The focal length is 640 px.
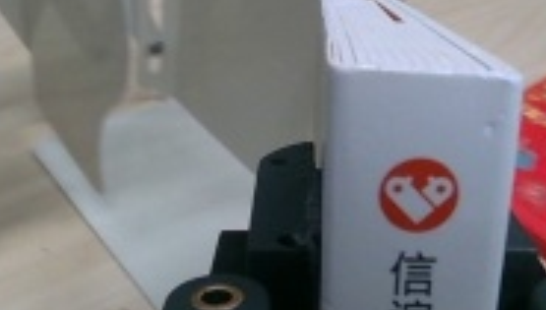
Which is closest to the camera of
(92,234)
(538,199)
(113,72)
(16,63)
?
(113,72)

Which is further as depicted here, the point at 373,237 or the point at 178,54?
the point at 178,54

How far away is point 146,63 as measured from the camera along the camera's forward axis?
346mm

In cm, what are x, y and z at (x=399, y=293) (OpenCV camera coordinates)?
(1.3, 1.4, 6.6)

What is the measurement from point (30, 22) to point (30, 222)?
8.9 centimetres

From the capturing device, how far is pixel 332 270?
0.217ft

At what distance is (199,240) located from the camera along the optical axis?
296mm

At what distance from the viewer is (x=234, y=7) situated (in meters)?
0.305

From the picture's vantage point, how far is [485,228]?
0.064m

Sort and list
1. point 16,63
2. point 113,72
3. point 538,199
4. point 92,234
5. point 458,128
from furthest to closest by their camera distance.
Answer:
point 16,63
point 538,199
point 92,234
point 113,72
point 458,128

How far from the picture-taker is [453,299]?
6.6 centimetres

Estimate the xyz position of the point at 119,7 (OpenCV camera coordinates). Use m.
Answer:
(-0.051, -0.049, 0.216)

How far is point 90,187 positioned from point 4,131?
61mm

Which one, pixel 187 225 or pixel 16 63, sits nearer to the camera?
pixel 187 225

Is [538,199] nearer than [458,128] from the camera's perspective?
No

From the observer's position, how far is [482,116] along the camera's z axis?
60 millimetres

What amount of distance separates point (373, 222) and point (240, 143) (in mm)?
279

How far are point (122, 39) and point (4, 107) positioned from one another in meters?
0.154

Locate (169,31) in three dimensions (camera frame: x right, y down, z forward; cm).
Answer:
(-5.4, -6.5, 34.0)

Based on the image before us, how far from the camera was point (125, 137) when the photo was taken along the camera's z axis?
34.3 cm

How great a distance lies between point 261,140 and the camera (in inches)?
12.95
